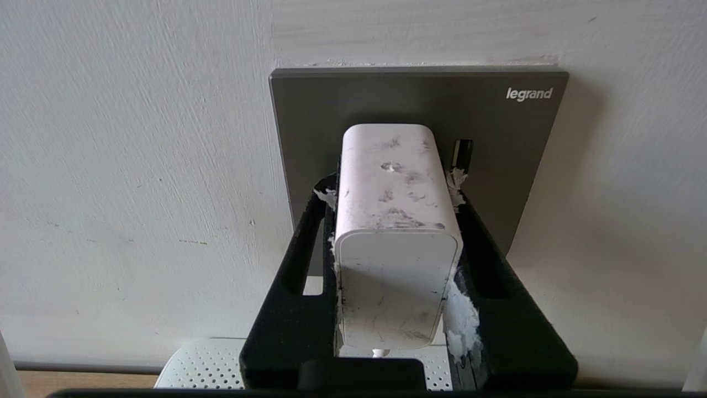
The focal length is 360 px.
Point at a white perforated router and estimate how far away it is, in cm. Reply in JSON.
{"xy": [399, 236], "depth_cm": 8.2}
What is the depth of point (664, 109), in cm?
11.2
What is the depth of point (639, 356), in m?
0.190
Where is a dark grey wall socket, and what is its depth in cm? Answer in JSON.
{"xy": [489, 105], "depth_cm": 10.6}
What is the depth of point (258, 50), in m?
0.108
